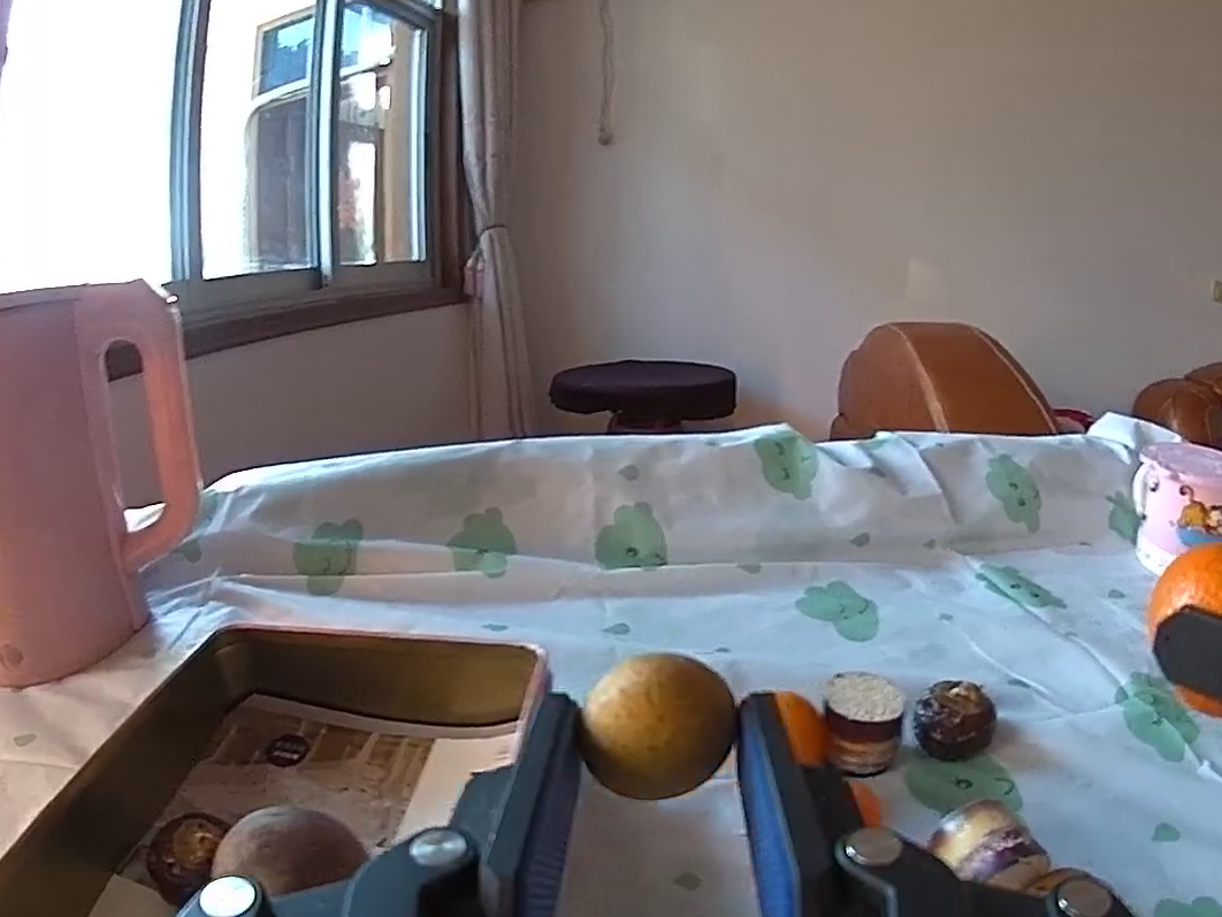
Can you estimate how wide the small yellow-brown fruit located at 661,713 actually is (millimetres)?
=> 25
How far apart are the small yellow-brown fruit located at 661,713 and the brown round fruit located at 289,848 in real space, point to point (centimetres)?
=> 11.9
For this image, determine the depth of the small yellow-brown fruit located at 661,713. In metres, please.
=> 0.109
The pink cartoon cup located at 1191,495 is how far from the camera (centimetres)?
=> 37.9
